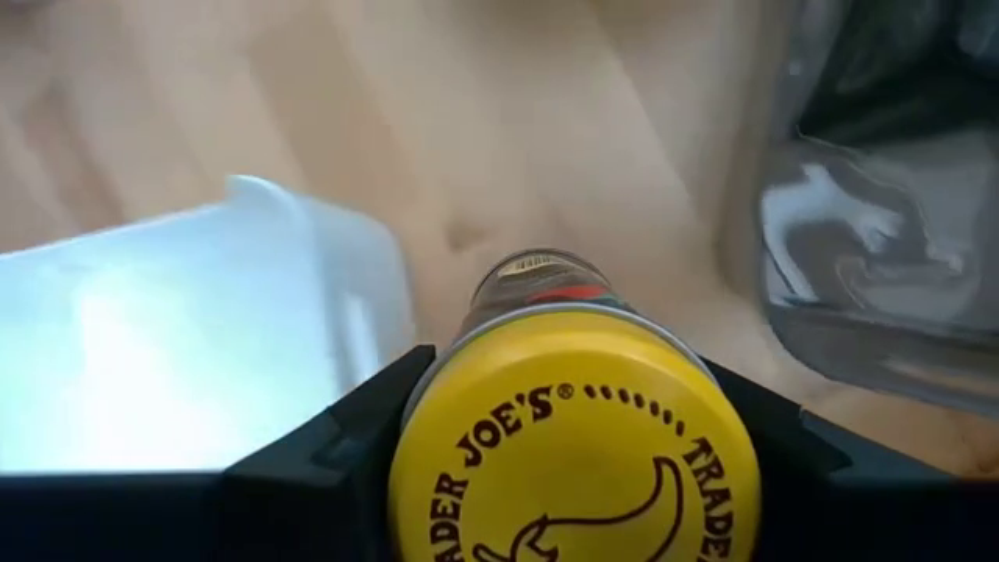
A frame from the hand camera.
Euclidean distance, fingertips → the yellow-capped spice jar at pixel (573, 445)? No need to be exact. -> I'd put it at 0.04m.
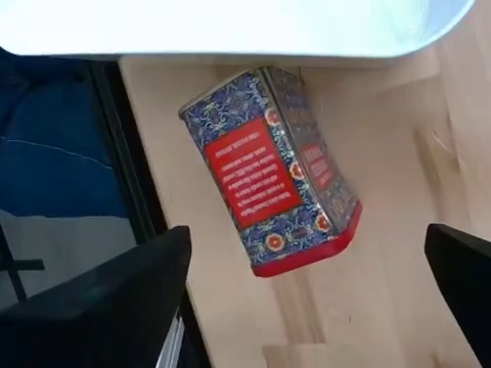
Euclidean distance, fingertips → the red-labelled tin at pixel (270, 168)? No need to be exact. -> I'd put it at 0.03m.
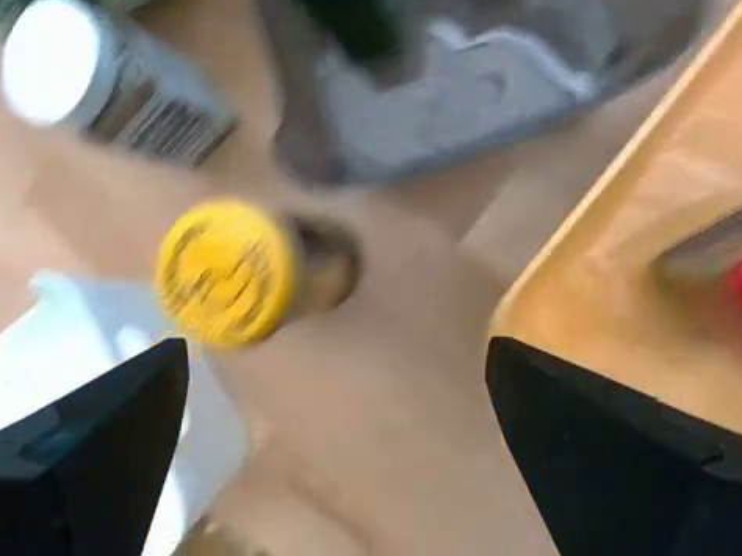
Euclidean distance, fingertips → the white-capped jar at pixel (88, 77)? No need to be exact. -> I'd put it at 0.15m.
